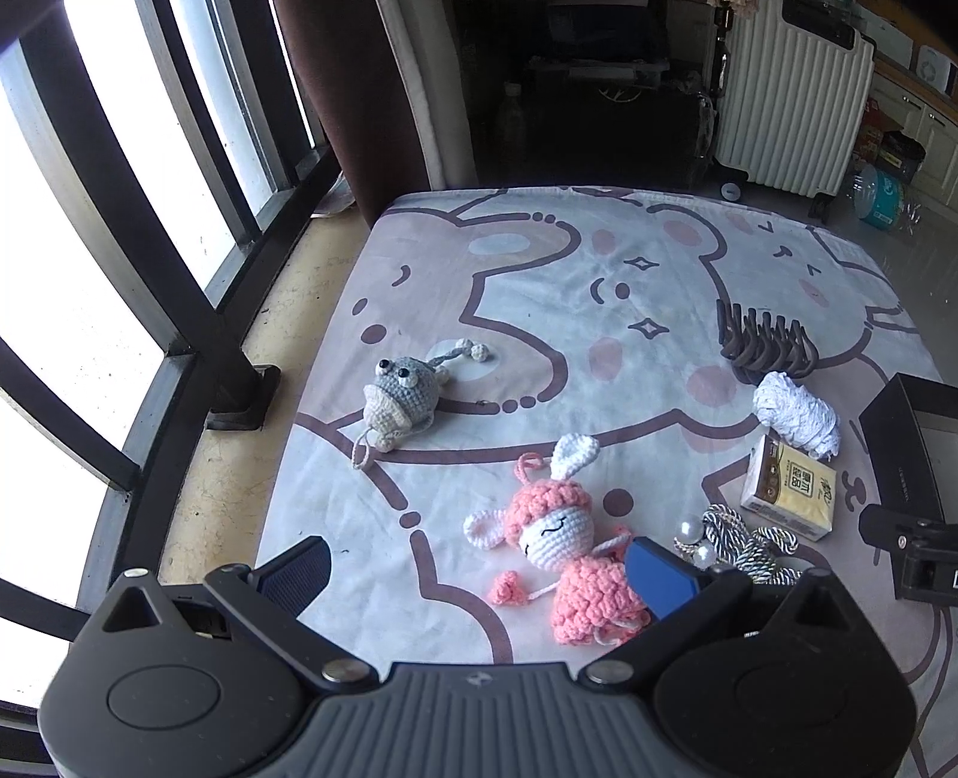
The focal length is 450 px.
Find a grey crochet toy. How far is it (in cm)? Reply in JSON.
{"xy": [404, 392], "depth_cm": 31.3}
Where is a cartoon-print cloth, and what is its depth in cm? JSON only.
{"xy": [590, 292], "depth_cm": 40.2}
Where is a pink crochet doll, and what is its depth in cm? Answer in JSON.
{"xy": [546, 522], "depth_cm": 24.6}
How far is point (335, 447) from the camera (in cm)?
34.9
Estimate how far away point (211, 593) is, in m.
0.08
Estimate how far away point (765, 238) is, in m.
0.44
